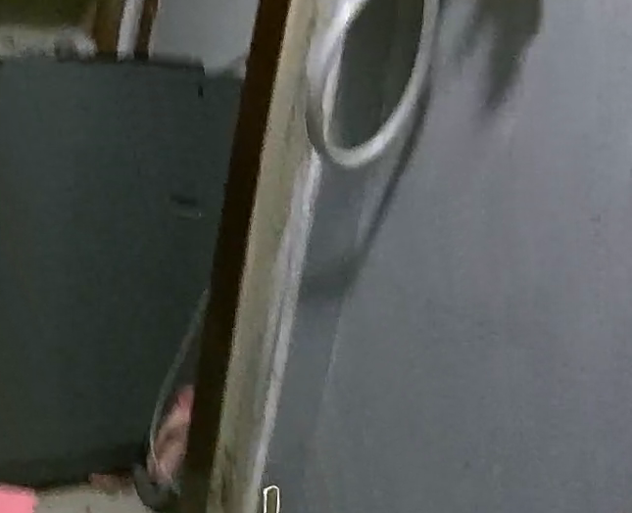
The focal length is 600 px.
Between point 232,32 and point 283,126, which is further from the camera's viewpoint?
point 232,32

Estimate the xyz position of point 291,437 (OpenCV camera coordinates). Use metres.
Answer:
(-0.037, 0.280, 0.907)

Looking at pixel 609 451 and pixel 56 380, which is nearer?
pixel 609 451

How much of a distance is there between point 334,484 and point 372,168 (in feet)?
1.577

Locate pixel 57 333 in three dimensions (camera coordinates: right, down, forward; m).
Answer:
(-0.467, 0.123, 1.016)

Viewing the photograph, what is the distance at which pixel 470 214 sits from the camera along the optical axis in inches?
28.95

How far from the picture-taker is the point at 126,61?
1.012 metres

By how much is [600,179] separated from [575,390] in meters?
0.229

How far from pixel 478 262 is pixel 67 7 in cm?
163.1

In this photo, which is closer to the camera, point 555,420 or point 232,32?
point 555,420

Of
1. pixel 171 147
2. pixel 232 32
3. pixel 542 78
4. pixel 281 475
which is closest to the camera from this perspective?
pixel 542 78

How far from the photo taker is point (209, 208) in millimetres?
1193

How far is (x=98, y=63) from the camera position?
0.976 meters

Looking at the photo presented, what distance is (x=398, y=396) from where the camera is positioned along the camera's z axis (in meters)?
0.801

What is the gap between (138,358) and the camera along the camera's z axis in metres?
1.133

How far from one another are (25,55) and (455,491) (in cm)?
93.0

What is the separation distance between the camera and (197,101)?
113.0cm

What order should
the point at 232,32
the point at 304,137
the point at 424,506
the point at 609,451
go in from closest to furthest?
the point at 609,451
the point at 424,506
the point at 304,137
the point at 232,32

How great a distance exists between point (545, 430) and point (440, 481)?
174 millimetres

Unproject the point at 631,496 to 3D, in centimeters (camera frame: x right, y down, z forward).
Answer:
(33.2, 22.1, 52.2)

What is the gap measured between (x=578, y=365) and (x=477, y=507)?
0.222 m

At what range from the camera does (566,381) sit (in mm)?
607

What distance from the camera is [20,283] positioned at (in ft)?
3.134
